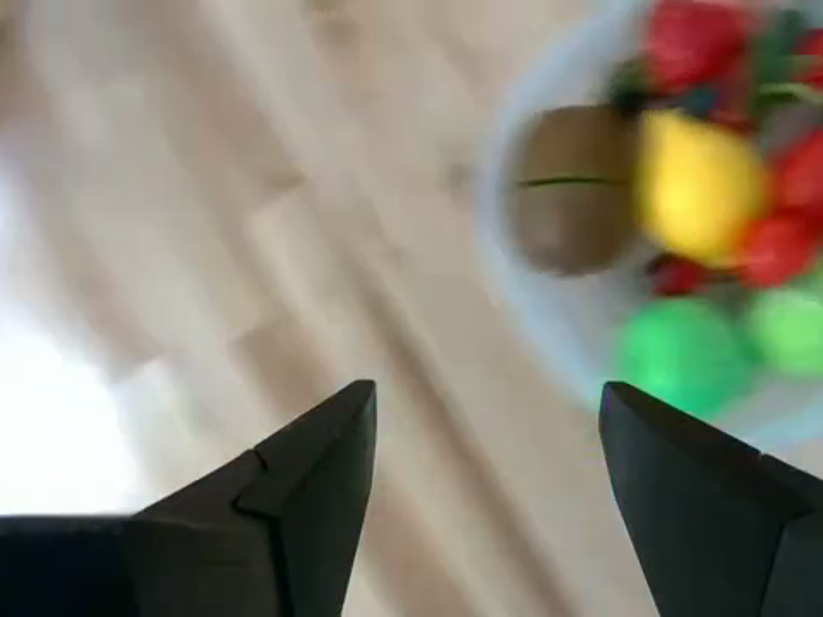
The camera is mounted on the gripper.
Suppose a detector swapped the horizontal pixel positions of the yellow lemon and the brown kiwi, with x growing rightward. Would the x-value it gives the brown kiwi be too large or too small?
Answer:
too large
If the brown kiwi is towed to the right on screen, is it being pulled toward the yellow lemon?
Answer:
yes
